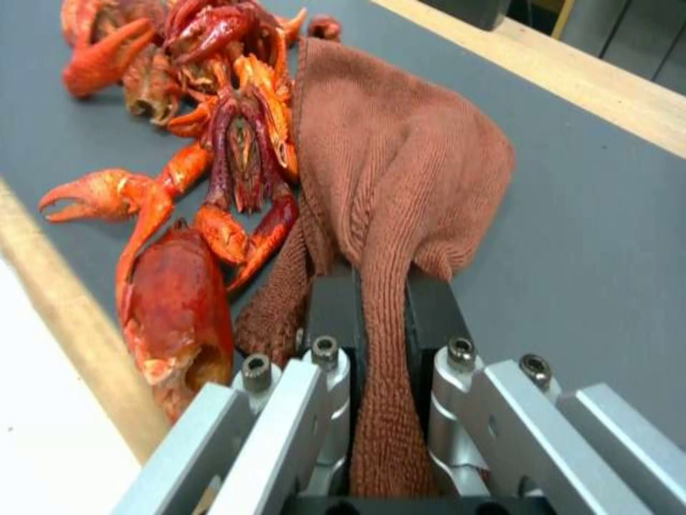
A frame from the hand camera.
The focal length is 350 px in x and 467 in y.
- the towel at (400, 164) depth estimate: 14 cm
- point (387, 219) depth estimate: 13 cm
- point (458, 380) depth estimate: 9 cm
